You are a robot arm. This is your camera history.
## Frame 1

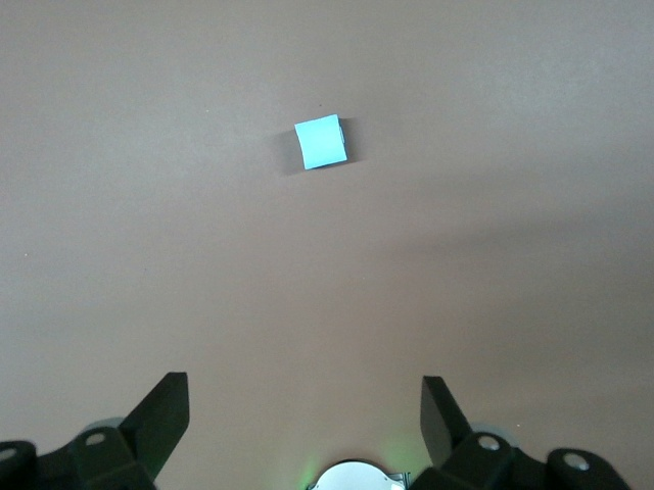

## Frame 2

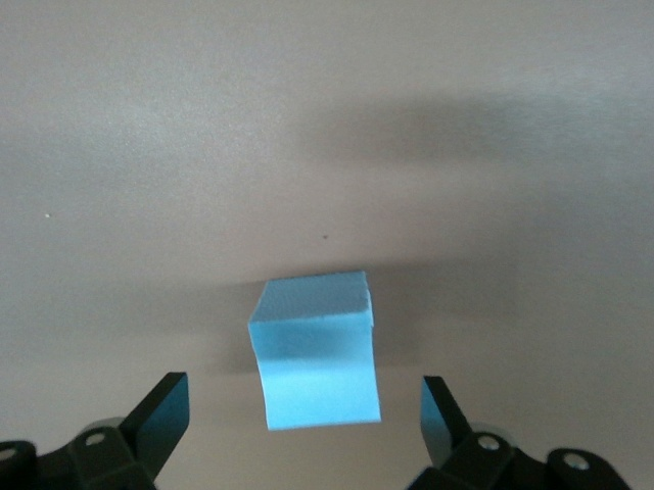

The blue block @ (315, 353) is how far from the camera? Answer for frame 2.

Approx. 18.6 cm

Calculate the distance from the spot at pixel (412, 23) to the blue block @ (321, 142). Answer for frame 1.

Approx. 21.4 cm

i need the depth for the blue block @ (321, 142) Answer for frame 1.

Approx. 53.3 cm

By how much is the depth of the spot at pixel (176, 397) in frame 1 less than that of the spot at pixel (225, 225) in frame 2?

8.6 cm

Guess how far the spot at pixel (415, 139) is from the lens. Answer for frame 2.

Approx. 21.0 cm

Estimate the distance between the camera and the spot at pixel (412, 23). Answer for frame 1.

Approx. 54.7 cm

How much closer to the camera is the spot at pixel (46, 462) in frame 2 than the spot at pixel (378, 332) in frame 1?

55.2 cm

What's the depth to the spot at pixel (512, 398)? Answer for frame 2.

Approx. 25.3 cm

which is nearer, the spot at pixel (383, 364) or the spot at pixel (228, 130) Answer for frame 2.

The spot at pixel (228, 130)

